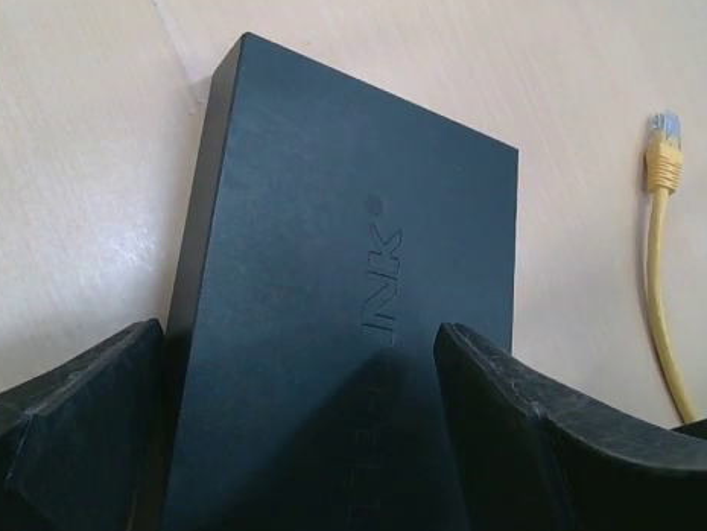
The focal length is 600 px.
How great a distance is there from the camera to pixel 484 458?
4.46 inches

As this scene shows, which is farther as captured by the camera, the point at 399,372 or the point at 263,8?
the point at 263,8

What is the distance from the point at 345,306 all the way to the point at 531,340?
0.343 ft

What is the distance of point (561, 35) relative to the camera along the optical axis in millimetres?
267

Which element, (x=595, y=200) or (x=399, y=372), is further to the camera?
(x=595, y=200)

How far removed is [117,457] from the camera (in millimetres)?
115

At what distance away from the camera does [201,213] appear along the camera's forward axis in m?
0.142

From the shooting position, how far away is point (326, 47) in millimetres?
197

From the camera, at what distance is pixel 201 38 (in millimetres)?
173

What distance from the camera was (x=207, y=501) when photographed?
119mm

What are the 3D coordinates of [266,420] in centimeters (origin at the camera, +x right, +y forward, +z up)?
(-1.9, 12.9, -3.4)

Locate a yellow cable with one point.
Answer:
(654, 259)

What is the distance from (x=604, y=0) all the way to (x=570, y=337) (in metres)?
0.168

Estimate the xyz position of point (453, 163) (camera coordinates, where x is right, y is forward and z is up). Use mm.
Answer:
(29, 177, 30)

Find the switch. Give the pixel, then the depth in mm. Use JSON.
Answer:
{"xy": [336, 277], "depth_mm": 147}

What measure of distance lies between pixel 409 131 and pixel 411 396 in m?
0.073

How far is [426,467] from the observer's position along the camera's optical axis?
0.151 metres

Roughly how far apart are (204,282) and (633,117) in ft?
0.785

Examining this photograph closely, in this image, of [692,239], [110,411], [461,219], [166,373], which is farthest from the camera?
[692,239]
